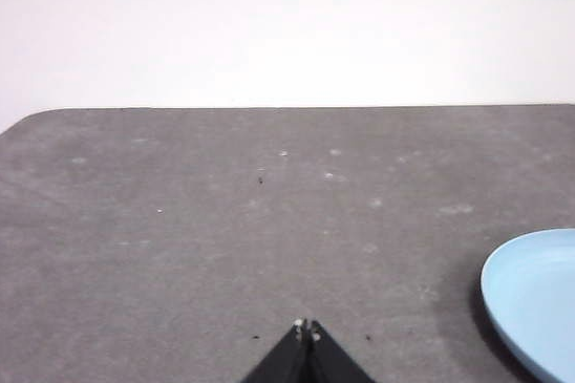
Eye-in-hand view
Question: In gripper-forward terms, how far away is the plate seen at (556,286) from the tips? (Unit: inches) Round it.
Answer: 8 in.

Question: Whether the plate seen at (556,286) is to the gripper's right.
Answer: Yes.

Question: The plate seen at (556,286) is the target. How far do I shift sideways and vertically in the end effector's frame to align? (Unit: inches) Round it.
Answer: Right by 7 in, down by 3 in.

